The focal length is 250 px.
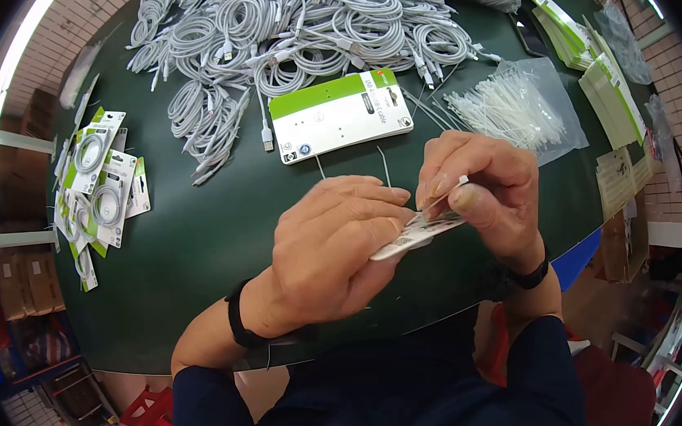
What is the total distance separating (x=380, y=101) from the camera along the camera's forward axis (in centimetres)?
31.5

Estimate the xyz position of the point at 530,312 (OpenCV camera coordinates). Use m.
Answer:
(0.244, 0.124, 0.237)

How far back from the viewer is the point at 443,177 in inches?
5.39

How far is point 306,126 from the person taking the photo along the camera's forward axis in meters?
0.320

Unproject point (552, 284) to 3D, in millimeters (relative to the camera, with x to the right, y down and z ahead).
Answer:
(277, 88, 231)

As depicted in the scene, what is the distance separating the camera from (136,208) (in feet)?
1.141

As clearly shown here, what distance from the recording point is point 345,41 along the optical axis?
11.14 inches

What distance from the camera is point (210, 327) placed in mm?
237

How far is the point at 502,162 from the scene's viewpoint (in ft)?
0.418

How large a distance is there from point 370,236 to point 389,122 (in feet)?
0.760

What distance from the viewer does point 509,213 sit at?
0.145 meters

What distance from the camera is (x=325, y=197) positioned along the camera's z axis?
0.550 feet

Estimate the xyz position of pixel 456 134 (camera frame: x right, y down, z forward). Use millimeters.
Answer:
(76, -53, 149)
